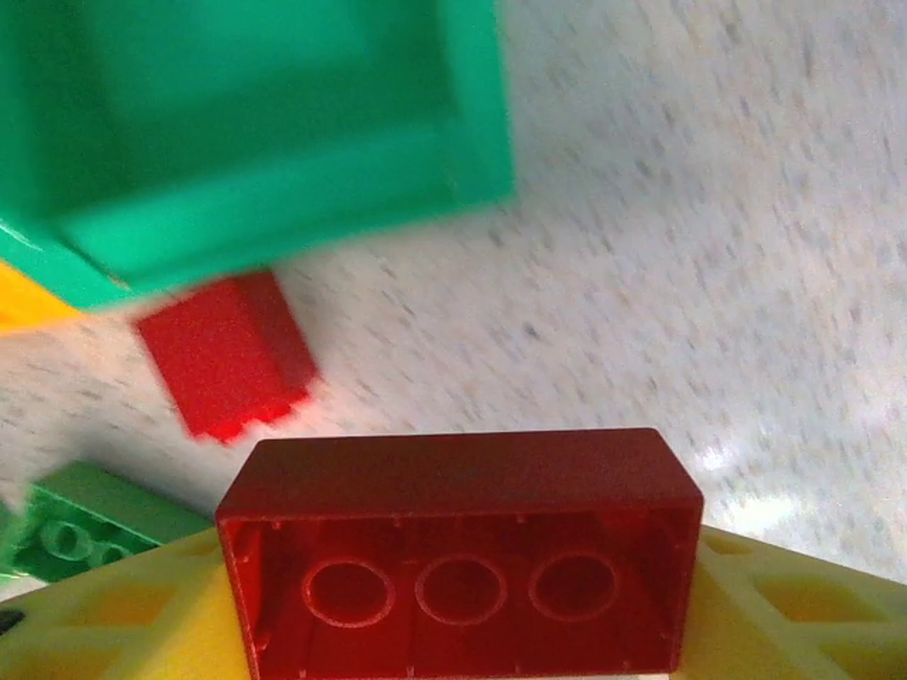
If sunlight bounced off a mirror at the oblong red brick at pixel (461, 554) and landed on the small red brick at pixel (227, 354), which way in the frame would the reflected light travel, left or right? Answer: Left
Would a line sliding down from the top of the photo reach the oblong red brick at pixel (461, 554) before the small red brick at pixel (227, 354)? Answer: No
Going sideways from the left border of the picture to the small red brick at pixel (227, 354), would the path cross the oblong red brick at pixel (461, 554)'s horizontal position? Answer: No
